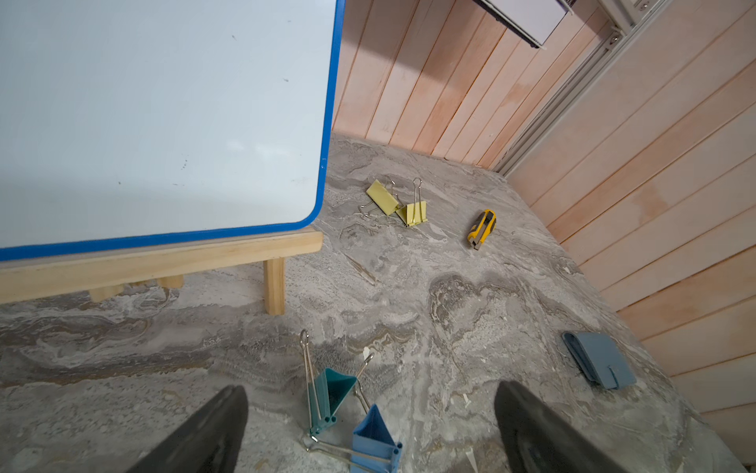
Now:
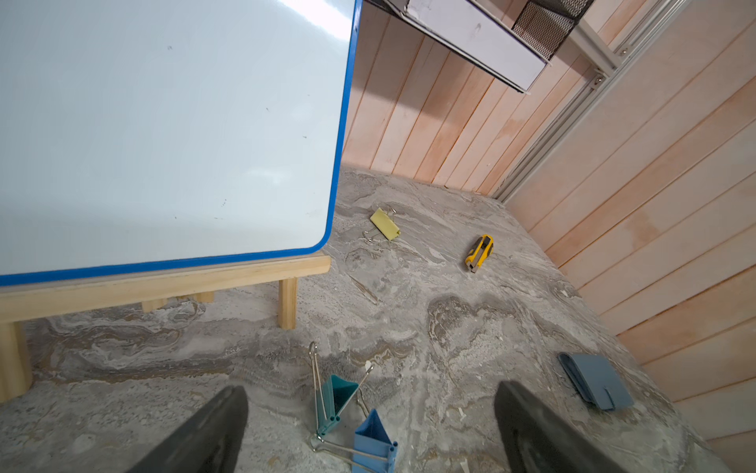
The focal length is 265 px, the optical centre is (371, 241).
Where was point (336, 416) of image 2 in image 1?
[331, 416]
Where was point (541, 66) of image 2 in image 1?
[560, 15]
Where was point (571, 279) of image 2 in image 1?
[572, 255]
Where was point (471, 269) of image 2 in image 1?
[474, 245]
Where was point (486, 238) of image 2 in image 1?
[488, 213]
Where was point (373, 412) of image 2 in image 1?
[373, 406]
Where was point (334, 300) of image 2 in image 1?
[327, 282]
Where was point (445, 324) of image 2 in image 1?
[448, 305]
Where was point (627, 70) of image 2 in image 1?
[645, 28]
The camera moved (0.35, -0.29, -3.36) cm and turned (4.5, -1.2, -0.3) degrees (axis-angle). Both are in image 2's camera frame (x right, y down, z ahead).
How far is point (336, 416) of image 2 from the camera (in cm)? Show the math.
In image 1: (331, 416)
Lens distortion: small, but non-square pixels can throw off triangulation
Depth by eye ≈ 19.2 cm
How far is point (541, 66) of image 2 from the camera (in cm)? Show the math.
In image 1: (560, 15)
Lens distortion: small, but non-square pixels can throw off triangulation
Depth by eye ≈ 39.3 cm
